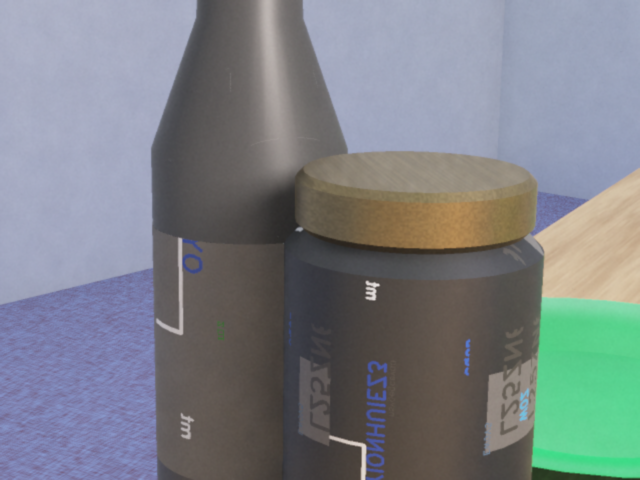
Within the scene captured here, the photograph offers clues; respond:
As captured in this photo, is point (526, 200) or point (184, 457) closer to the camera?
point (526, 200)

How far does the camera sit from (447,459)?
301 mm

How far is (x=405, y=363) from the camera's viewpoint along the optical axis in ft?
0.967

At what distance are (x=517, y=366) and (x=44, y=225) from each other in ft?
9.523

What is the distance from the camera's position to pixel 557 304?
2.109ft

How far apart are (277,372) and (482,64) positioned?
417.9cm

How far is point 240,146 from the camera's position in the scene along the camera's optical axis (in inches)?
13.65

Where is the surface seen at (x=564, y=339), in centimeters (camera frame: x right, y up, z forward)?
(12.2, -5.0, 61.5)

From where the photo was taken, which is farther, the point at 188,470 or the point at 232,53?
the point at 188,470

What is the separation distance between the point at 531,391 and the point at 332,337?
56 mm

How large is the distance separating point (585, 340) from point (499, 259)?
331mm

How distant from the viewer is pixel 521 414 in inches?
12.30

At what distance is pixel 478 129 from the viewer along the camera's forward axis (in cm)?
449.4

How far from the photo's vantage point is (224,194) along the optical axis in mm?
349

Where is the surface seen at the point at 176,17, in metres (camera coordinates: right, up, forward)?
(-0.388, 0.601, 3.321)

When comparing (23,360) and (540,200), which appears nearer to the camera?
(23,360)

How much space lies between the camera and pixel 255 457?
0.367 metres
